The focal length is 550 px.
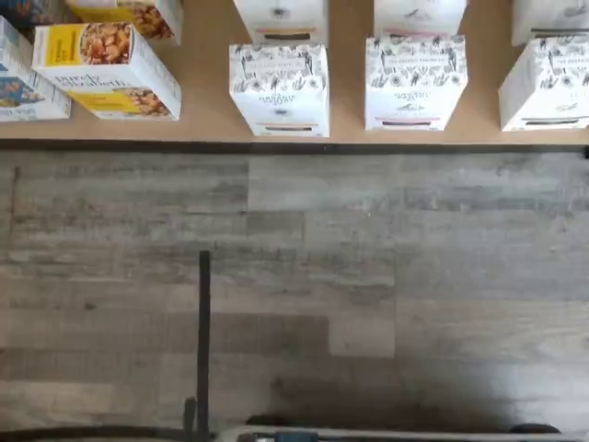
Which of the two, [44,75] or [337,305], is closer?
[44,75]

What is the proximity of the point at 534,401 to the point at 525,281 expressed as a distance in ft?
0.595

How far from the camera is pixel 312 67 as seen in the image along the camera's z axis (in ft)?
2.258

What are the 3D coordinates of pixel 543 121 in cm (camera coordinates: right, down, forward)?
(34.2, -15.6, 79.2)

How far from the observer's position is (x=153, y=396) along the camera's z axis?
2.968ft

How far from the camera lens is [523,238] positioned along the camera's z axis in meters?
0.889

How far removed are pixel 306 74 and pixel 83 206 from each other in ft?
1.641

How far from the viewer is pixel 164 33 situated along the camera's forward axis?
2.864 feet

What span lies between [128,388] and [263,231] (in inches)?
13.26

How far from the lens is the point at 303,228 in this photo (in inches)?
36.45

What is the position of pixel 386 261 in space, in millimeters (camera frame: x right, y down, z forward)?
(138, 49, 903)

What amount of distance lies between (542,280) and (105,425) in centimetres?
73.6

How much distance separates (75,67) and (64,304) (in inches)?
16.65

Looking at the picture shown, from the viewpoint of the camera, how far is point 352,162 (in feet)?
3.070

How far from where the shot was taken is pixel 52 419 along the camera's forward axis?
3.005ft

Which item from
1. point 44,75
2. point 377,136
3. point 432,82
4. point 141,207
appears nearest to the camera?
point 432,82

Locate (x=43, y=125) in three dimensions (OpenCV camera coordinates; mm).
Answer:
(-424, -173, 916)

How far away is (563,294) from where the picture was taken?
0.872 meters

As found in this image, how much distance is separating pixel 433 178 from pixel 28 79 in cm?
63.2

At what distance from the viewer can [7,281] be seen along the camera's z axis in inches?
37.95

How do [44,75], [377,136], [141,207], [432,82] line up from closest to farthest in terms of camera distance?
[432,82]
[44,75]
[377,136]
[141,207]

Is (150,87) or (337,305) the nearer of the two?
(150,87)

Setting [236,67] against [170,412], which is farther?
[170,412]
